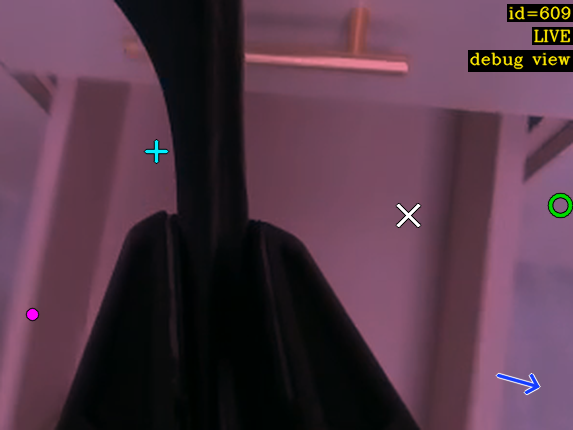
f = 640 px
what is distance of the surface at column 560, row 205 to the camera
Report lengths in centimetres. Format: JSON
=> {"value_cm": 73.0}
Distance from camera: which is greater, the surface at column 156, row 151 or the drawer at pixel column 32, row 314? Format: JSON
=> {"value": "surface at column 156, row 151"}
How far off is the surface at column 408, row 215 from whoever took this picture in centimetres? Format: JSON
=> {"value_cm": 64.2}
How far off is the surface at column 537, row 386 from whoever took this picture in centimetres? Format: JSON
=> {"value_cm": 96.0}
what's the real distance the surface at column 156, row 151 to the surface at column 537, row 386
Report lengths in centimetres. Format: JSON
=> {"value_cm": 65.4}
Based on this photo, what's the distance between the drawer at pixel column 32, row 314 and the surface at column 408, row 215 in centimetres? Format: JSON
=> {"value_cm": 36.4}
